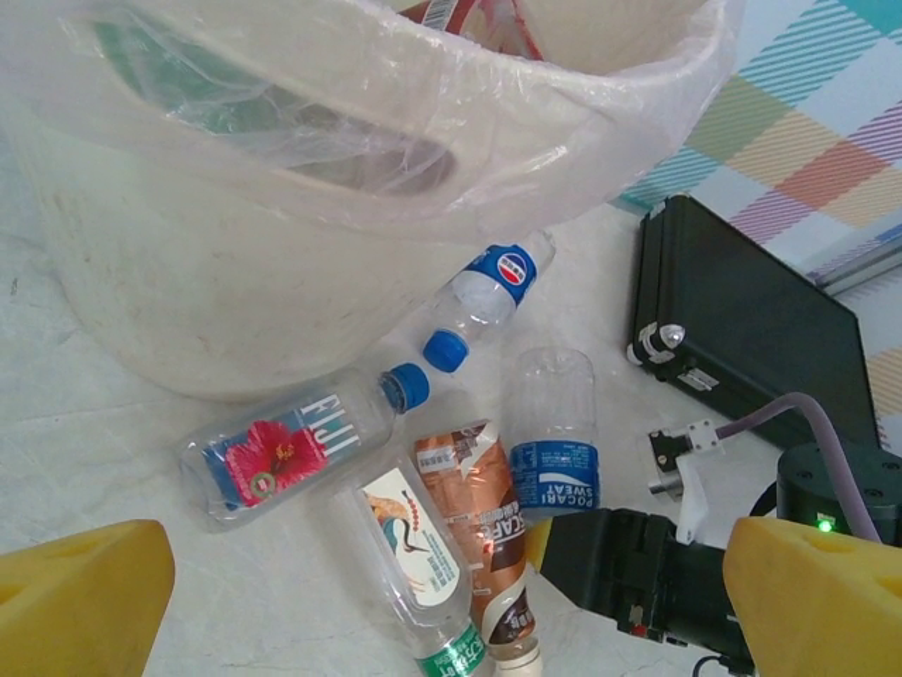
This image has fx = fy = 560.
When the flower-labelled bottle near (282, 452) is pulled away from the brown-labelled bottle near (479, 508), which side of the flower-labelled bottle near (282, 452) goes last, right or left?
right
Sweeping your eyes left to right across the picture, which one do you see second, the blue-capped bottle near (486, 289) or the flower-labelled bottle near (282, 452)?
the blue-capped bottle
